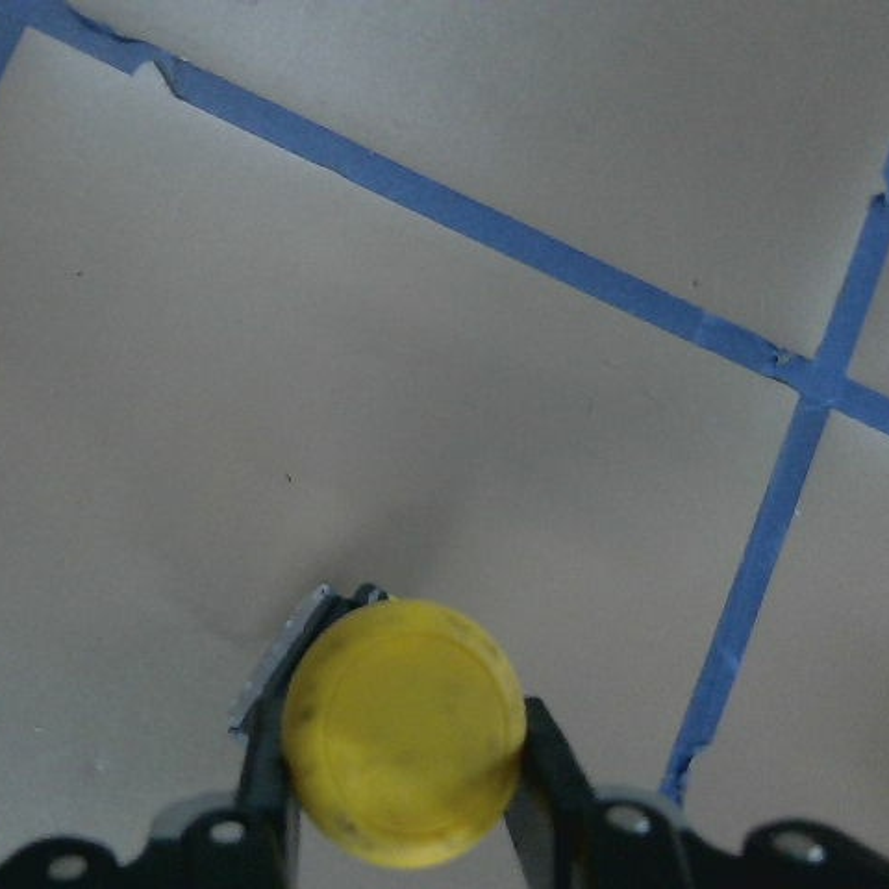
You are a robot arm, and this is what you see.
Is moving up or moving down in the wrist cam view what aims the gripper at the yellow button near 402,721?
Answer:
up
